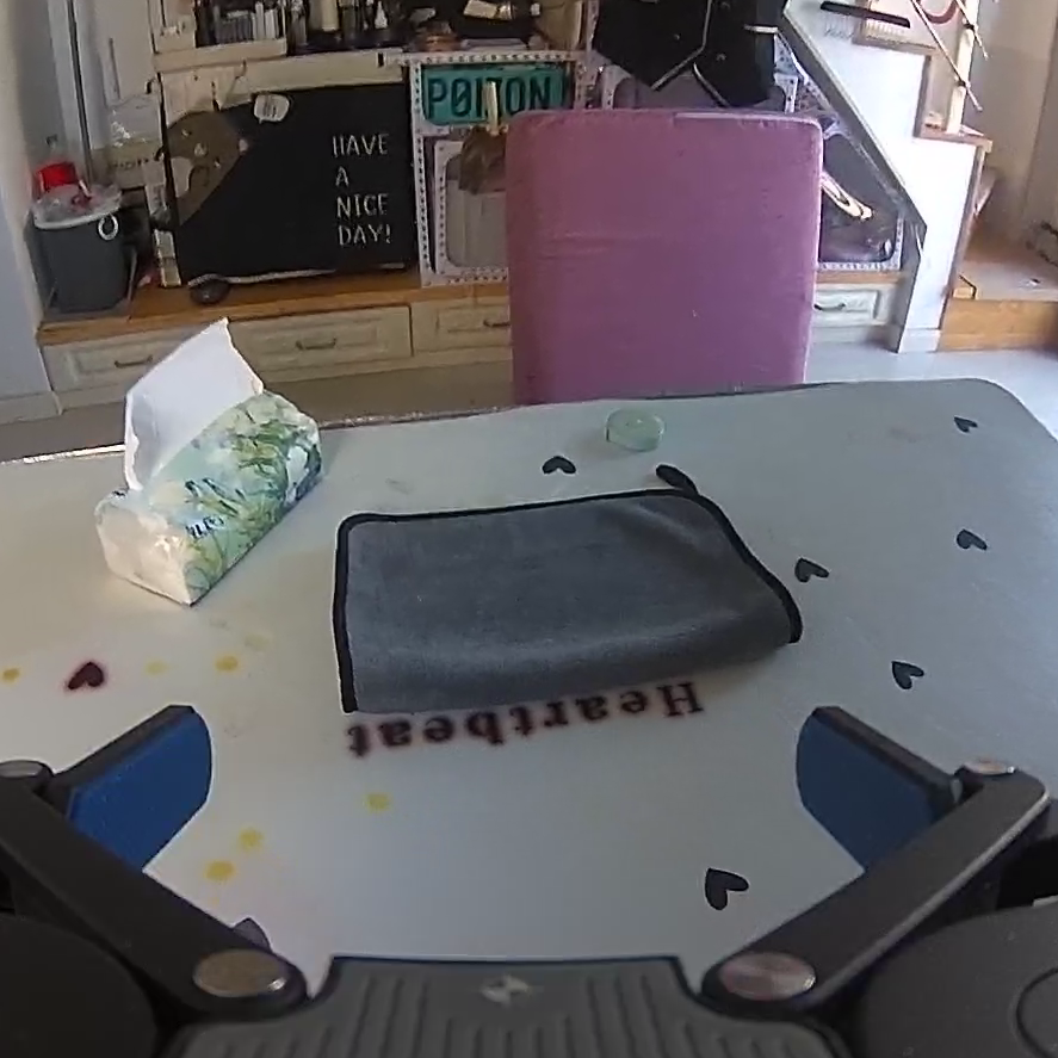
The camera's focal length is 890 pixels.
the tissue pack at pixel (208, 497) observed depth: 0.608 meters
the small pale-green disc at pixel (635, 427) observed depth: 0.786 meters
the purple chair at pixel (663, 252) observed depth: 1.969 meters
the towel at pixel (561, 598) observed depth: 0.613 meters
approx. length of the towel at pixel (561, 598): 0.301 meters
